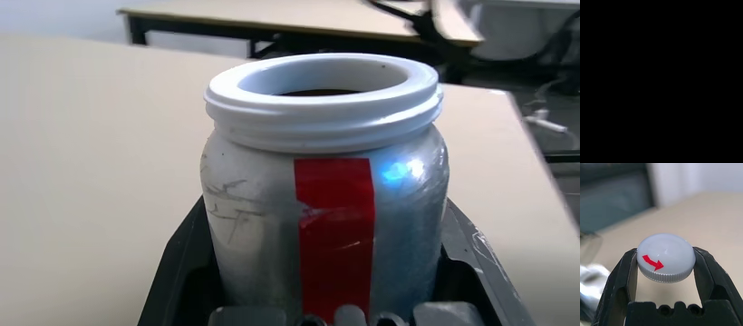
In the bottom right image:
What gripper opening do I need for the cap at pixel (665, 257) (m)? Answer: 0.052
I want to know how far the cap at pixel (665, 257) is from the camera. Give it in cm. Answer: 11.6
